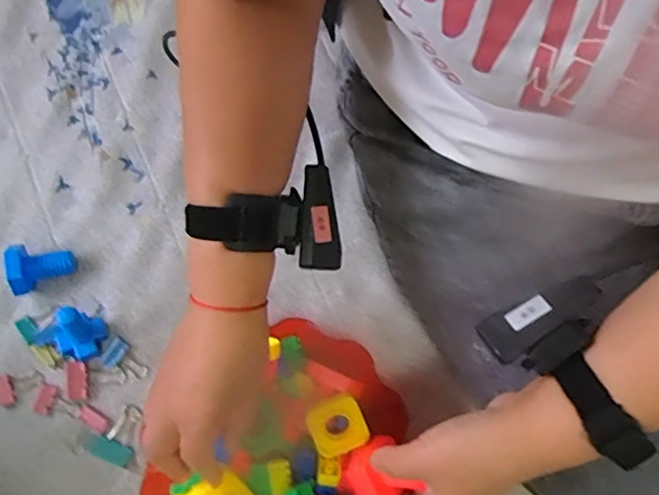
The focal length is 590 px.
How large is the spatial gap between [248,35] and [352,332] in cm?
28.2

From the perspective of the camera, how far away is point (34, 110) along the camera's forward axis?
1.825 ft

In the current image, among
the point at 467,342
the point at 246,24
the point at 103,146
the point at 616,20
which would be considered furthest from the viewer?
the point at 103,146

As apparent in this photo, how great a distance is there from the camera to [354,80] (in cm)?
45.8

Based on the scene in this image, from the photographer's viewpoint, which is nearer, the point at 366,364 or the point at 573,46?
the point at 573,46

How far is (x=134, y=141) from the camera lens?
1.856 ft

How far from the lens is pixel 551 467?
34.5 cm

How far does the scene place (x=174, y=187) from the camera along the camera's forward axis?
0.570m

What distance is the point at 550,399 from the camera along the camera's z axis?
0.341m

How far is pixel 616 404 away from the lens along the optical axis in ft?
1.040

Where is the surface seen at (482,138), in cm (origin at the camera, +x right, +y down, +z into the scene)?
(9.4, -6.7, 36.6)

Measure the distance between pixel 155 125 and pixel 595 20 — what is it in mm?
454

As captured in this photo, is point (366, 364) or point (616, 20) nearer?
point (616, 20)

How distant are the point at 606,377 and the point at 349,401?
19.5 cm

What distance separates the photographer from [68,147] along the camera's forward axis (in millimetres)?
554

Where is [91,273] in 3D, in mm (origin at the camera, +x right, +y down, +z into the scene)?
(-223, 24, 538)

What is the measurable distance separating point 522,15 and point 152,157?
0.437 meters

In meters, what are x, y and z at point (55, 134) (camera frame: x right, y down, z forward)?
(-0.265, -0.109, 0.553)

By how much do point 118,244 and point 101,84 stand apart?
16.2cm

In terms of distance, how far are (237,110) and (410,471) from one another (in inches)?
9.85

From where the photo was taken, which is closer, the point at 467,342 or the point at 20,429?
the point at 467,342

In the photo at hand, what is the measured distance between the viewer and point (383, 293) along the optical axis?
1.720 feet

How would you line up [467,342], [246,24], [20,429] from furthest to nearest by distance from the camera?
[20,429] → [467,342] → [246,24]
